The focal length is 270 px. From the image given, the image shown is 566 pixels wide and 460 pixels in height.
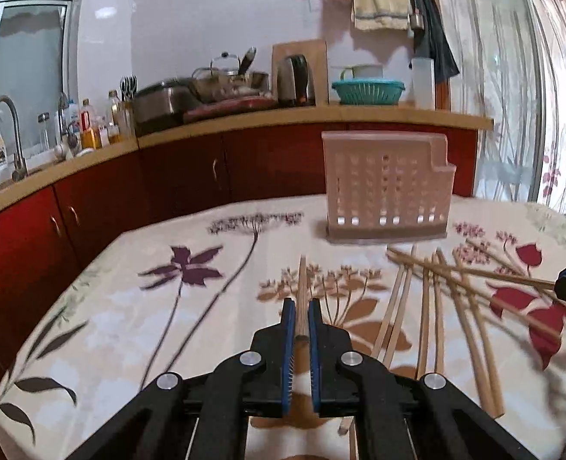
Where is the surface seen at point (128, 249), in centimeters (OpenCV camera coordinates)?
(-27.9, 3.2, 42.1)

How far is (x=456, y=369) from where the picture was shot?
6.05 inches

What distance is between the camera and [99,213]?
2.237 feet

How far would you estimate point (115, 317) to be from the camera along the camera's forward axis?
0.256 m

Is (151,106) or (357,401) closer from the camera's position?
(357,401)

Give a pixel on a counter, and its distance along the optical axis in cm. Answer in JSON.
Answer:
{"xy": [259, 118], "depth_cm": 68.5}

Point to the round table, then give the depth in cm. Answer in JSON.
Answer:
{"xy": [108, 308], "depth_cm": 27.1}

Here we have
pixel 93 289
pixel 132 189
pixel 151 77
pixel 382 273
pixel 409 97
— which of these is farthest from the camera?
pixel 151 77

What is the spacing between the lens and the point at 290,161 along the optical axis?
0.730 meters

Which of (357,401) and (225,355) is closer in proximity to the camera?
(357,401)

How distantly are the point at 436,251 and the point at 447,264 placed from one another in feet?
0.108

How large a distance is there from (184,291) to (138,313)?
0.063 meters

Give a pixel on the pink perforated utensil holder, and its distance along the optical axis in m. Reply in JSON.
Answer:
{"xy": [384, 187], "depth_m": 0.319}

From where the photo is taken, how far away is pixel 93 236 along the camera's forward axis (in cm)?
65.9

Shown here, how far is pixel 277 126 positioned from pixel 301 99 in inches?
11.61

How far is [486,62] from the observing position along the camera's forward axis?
2.986 feet

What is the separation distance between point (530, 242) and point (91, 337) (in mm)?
630

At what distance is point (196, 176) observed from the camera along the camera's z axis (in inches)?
32.57

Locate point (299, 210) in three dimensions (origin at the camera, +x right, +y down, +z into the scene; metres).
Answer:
(0.031, -0.037, 0.498)

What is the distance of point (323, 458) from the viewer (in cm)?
11.6
